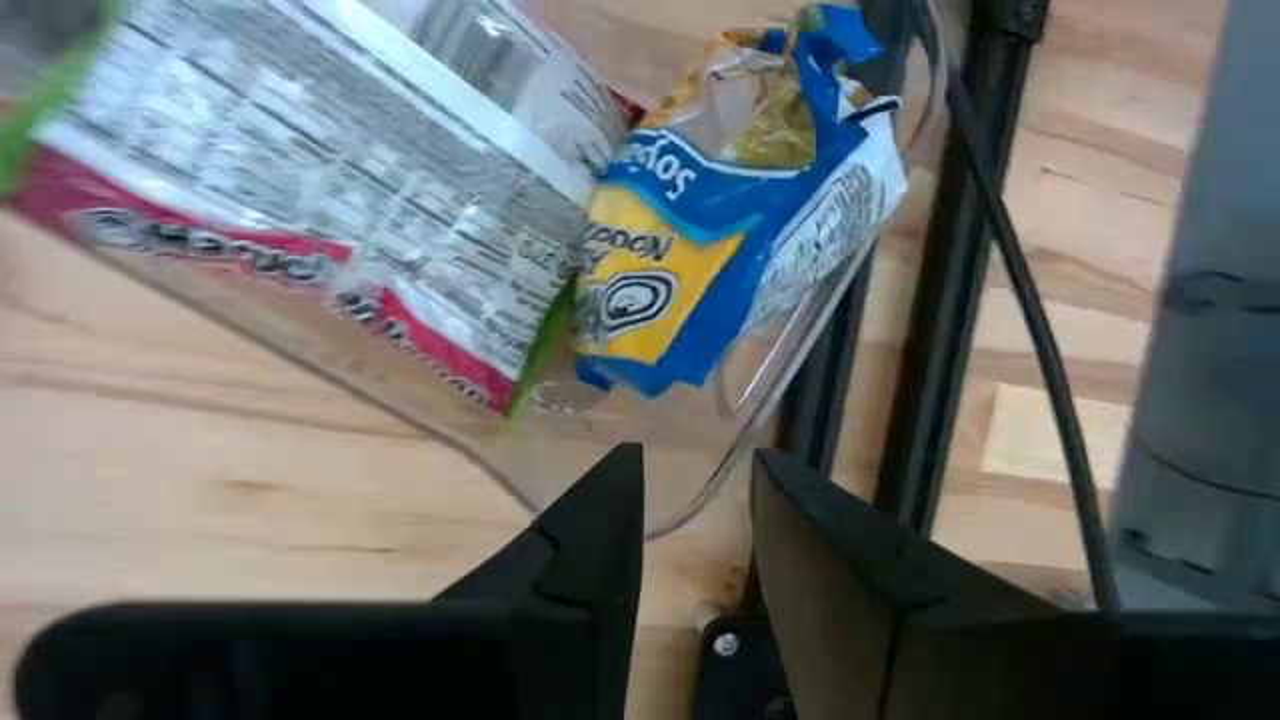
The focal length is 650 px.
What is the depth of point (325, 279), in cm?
16.9
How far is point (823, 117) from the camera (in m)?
0.163
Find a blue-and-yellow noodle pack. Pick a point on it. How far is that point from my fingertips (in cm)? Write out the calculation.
Where the fingertips would meet: at (703, 474), depth ~ 10.9 cm
Blue-and-yellow noodle pack: at (753, 183), depth ~ 16.3 cm
Ahead = object depth - fingertip depth = 16.3 - 10.9 = 5.4 cm
Right of the fingertips ~ 1.8 cm
Down from the fingertips ~ -6.4 cm
Straight-line distance = sqrt(ahead**2 + right**2 + down**2) = sqrt(5.4**2 + 1.8**2 + (-6.4)**2) = 8.6 cm
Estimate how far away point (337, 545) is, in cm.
24.9
